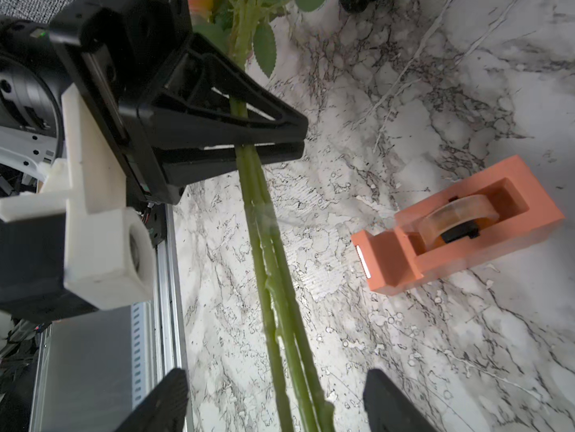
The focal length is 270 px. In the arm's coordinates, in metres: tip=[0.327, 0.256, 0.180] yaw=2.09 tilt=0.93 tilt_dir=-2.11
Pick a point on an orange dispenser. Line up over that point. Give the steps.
Orange dispenser: at (495, 213)
Spot straight below the gripper: (287, 385)
Offset right in the image ~ 0.085 m
Offset up in the image ~ 0.083 m
Image right, in the arm's axes = (cos(yaw), sin(yaw)) = (cos(2.09), sin(2.09)) = (-0.496, 0.868)
Image up, in the arm's axes = (-sin(yaw), cos(yaw)) = (-0.868, -0.496)
Move = offset right * image right + offset up * image up = 0.085 * (-0.496, 0.868) + 0.083 * (-0.868, -0.496) = (-0.114, 0.033) m
Target = tip + move = (0.327, 0.256) + (-0.114, 0.033) = (0.213, 0.289) m
Length of the move = sqrt((-0.114)**2 + 0.033**2) = 0.119 m
Lined up to begin with (within 0.02 m)? 0.119 >= 0.02, so no
